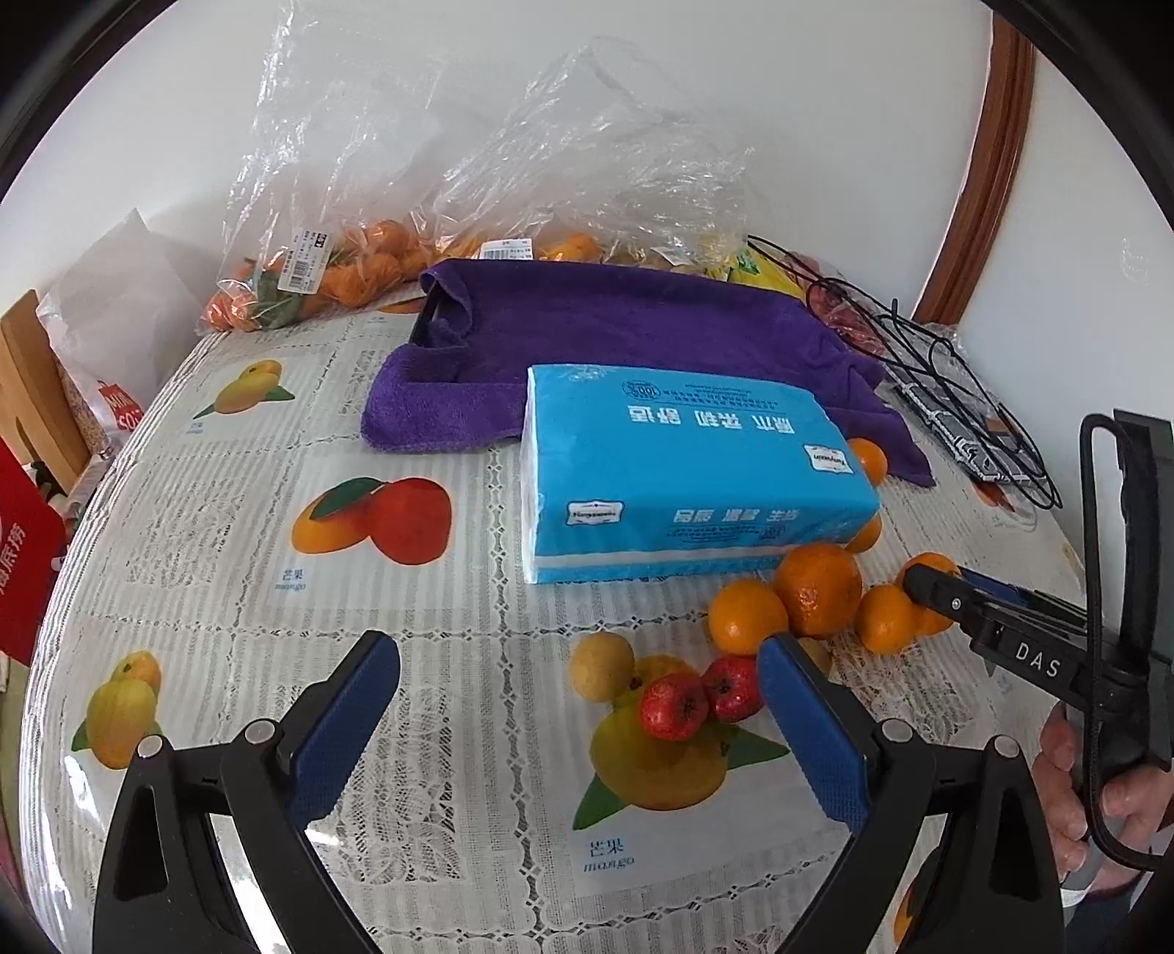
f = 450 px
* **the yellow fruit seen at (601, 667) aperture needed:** 2.4cm
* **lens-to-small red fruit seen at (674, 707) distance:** 14.1cm
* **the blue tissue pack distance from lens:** 15.8cm
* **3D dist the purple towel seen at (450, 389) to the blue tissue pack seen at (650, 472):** 11.4cm
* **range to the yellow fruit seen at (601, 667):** 15.1cm
